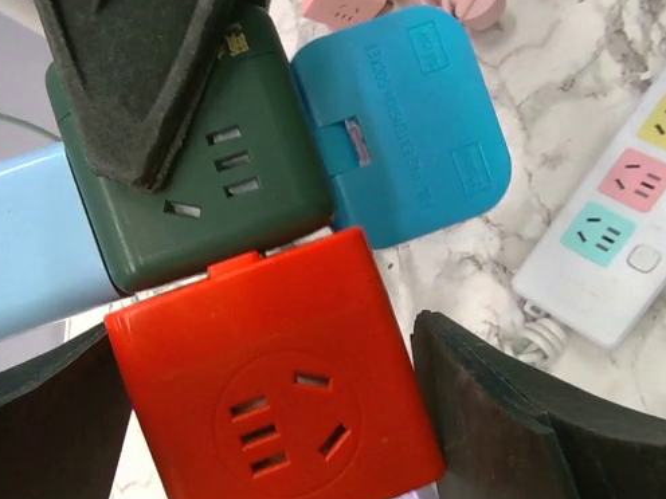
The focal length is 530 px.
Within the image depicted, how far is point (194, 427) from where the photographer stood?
10.3cm

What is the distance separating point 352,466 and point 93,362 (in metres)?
0.06

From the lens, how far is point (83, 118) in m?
0.10

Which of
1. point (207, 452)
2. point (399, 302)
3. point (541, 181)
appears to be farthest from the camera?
point (399, 302)

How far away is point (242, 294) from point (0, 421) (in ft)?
0.15

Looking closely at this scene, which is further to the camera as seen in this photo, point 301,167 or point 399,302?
point 399,302

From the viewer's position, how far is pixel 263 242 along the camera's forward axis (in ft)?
0.38

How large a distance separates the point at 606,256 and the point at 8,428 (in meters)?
0.36

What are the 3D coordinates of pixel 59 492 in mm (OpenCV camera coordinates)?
(-47, 42, 87)

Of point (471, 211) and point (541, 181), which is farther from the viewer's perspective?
point (541, 181)

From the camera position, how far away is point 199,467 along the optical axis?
0.341 feet

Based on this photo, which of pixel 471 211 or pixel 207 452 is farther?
pixel 471 211

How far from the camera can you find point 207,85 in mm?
116

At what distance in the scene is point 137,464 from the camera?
1.807ft

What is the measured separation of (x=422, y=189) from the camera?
0.468ft

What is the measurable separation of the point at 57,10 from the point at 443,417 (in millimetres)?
116

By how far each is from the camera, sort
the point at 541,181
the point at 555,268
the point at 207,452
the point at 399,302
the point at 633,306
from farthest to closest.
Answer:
the point at 399,302, the point at 541,181, the point at 555,268, the point at 633,306, the point at 207,452

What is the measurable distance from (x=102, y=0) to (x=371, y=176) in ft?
0.24

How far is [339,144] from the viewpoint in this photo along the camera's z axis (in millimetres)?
140

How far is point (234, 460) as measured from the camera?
0.10 meters

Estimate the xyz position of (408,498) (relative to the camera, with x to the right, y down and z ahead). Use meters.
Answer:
(0.053, 0.174, 0.365)

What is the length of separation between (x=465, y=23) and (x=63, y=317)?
15.89 inches

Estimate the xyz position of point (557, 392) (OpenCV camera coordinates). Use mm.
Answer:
(38, 24, 89)
